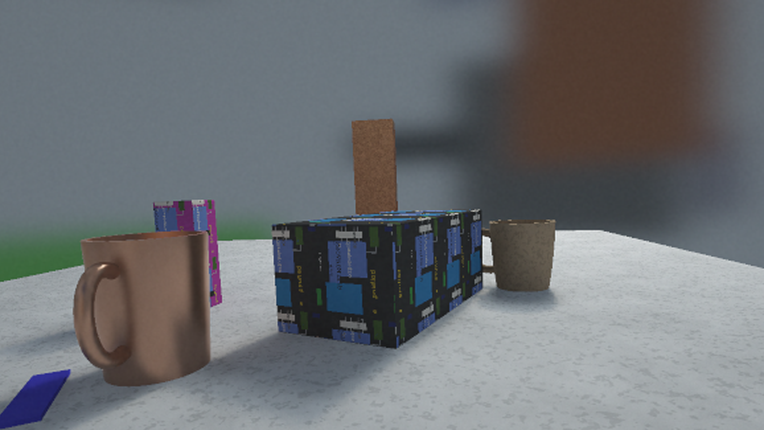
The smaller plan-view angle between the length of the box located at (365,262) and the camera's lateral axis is 61 degrees.
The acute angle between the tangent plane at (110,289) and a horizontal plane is 87 degrees.
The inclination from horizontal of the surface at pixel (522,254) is 85 degrees.
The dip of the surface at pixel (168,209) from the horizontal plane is 90 degrees.
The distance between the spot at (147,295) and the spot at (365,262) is 148 millimeters.
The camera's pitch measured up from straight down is 87 degrees.
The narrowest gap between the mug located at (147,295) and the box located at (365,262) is 60 millimeters.
